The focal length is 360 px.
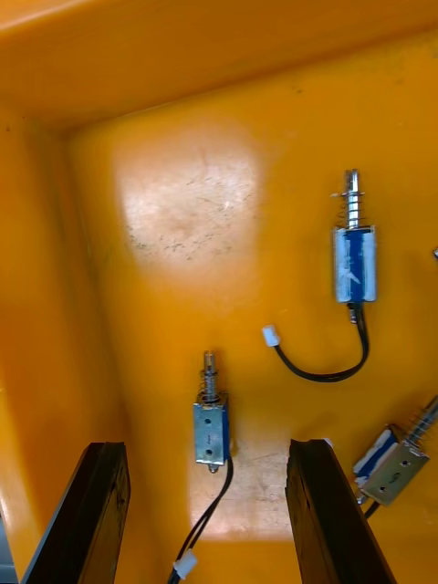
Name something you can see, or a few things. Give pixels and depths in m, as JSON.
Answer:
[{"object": "smooth yellow bin", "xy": [182, 56], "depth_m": 0.126}]

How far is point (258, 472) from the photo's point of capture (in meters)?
0.18

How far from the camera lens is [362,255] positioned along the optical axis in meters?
0.14

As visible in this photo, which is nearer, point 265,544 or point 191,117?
point 191,117

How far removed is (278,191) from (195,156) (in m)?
0.04

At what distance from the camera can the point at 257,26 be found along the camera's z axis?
11.7cm

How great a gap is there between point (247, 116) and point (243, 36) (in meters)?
0.04

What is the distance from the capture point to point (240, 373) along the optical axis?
0.17m

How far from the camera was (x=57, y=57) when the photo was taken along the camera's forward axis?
11.6 cm

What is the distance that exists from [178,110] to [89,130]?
4.4cm

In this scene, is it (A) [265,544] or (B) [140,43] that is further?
(A) [265,544]

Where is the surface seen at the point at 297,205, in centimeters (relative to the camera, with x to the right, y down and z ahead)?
(3.8, -3.3, 15.5)

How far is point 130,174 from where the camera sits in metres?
0.17

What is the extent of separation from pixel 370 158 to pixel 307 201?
30 millimetres

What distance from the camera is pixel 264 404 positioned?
170mm

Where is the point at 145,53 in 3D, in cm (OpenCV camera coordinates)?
(-2.2, -7.9, 12.1)

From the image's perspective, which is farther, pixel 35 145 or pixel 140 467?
pixel 140 467

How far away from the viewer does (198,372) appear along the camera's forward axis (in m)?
0.17
